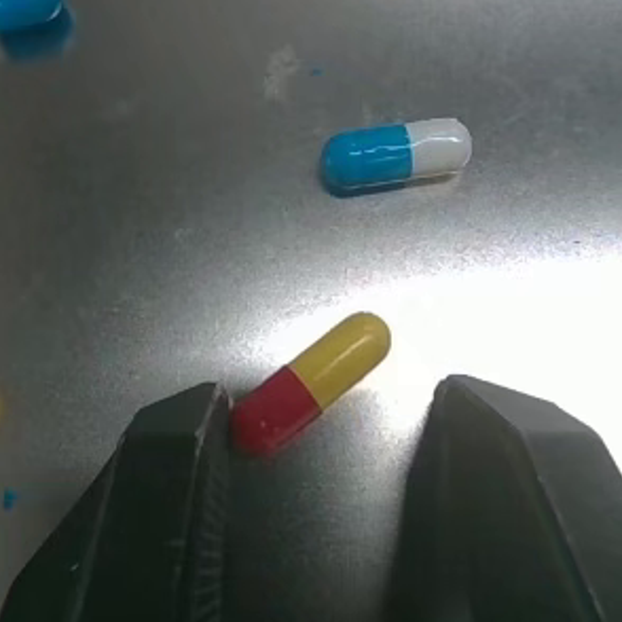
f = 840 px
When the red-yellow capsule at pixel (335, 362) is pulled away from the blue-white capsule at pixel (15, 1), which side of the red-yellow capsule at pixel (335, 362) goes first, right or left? right
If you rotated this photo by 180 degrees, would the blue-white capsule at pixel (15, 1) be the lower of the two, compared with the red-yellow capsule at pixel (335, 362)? yes
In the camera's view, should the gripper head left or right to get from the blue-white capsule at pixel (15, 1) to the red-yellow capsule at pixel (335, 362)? right
